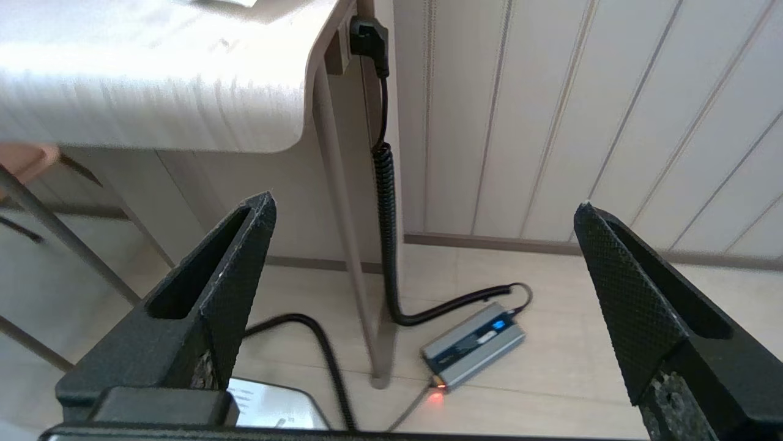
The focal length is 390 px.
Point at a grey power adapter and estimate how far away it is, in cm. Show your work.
Pixel: (463, 351)
Opposite edges: (432, 371), (513, 319)
Span in pixels = √((513 - 432)² + (371 - 319)²) = 96 px
Actual span ≈ 21.9 cm
Depth = focal length × actual span / span in pixels = 390 × 21.9 / 96 = 89.0 cm
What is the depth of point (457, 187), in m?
0.916
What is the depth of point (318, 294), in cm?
104.5
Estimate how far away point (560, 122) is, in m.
0.740
